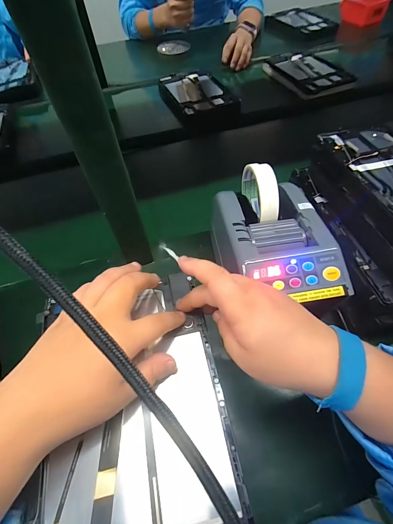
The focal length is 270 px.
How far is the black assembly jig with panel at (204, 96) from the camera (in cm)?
75.3
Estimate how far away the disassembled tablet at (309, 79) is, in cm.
79.1
